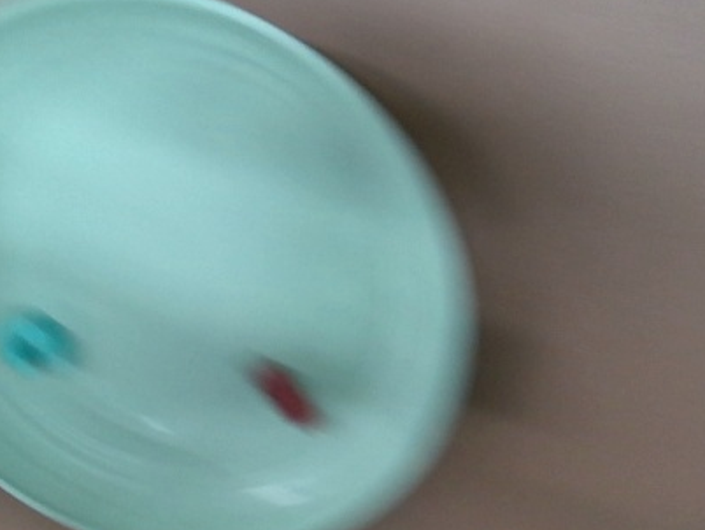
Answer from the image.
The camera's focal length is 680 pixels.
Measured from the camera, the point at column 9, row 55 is 0.200 m away.
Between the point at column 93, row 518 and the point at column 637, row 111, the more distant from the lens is the point at column 93, row 518.
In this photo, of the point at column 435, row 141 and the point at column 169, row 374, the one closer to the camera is the point at column 435, row 141.
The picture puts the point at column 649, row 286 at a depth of 0.221 m.
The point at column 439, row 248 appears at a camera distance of 0.199 m.
